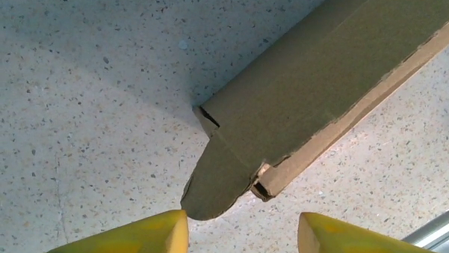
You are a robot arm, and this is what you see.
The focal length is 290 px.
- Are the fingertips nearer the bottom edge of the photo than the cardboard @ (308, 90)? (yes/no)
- yes
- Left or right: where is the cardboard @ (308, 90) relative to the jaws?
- right
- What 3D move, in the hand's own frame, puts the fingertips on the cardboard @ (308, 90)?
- right: 0.029 metres, up: 0.025 metres and forward: 0.055 metres
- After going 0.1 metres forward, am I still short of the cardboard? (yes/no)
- no
